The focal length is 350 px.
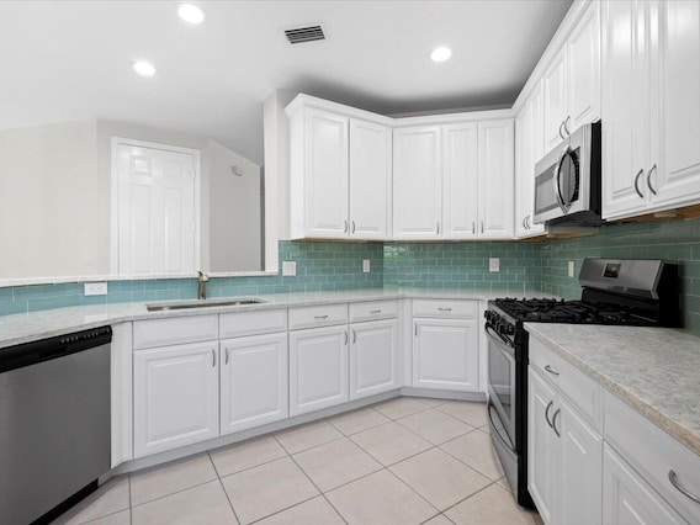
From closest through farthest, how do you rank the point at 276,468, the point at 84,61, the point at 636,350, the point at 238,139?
the point at 636,350 → the point at 276,468 → the point at 84,61 → the point at 238,139

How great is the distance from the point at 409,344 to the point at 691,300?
1794 mm

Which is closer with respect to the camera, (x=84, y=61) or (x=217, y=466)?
(x=217, y=466)

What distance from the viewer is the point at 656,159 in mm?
1186

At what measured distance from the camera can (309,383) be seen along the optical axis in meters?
2.46

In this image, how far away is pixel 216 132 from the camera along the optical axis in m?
4.15

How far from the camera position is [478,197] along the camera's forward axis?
304 cm

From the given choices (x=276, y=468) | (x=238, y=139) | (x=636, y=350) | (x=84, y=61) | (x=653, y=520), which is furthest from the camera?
(x=238, y=139)

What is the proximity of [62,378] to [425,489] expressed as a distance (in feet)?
5.97

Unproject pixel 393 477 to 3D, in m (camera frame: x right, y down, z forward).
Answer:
(0.23, 1.16, 1.88)

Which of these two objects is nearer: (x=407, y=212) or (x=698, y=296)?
(x=698, y=296)

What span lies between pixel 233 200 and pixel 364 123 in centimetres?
283

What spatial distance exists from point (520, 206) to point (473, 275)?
0.81 m

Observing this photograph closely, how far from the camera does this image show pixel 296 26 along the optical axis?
2199mm

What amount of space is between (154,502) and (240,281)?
1.48 meters

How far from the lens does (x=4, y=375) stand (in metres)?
1.32

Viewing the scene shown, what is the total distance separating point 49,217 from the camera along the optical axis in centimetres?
383

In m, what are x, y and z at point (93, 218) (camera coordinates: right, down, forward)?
(-2.81, -0.48, 3.74)

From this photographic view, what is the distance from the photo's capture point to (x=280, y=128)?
2.96 m

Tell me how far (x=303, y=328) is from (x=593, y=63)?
2170mm

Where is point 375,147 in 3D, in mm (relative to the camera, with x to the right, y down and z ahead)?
(219, -1013, 3057)

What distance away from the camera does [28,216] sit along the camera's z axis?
3912mm

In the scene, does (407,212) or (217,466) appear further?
(407,212)
